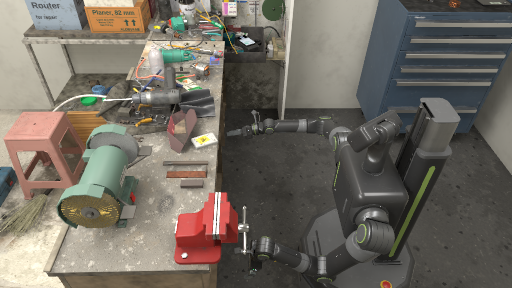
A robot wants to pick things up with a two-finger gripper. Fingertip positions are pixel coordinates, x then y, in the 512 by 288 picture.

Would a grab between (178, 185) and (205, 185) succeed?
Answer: Yes

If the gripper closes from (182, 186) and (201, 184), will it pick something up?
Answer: No

